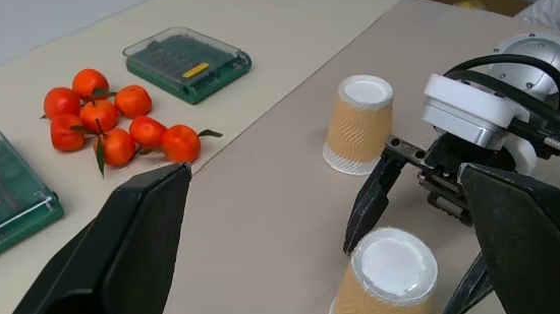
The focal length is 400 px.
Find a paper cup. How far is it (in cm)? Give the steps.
Position in the image: (361, 120)
Endpoints: (348, 173), (373, 76)
Size in the image = √((373 - 348)² + (173 - 76)²) = 100 px
Physical size ≈ 10.2 cm
Distance from the camera = focal length · physical size / size in the image = 400 · 10.2 / 100 = 40.8 cm
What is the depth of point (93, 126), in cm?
44.4
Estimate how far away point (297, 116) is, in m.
0.477
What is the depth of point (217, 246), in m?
0.343
